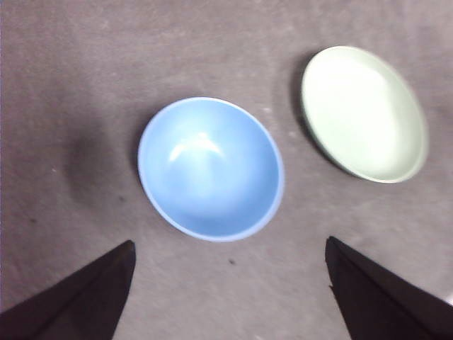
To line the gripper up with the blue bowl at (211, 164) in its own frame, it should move 2.3 cm left and 4.2 cm down.
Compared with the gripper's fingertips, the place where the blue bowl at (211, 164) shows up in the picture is higher.
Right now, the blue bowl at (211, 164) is 22.1 cm from the gripper tips.
